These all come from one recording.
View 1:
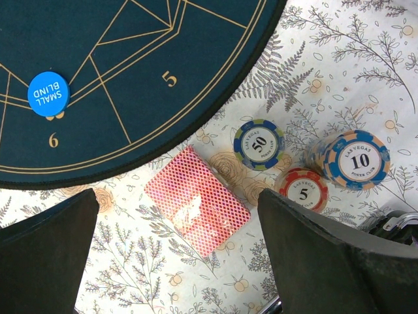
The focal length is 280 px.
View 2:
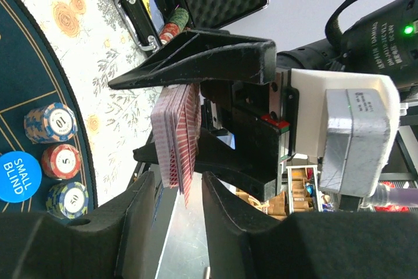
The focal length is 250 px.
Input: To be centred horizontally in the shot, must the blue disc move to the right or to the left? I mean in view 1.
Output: right
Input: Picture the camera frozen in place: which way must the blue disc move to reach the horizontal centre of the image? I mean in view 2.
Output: right
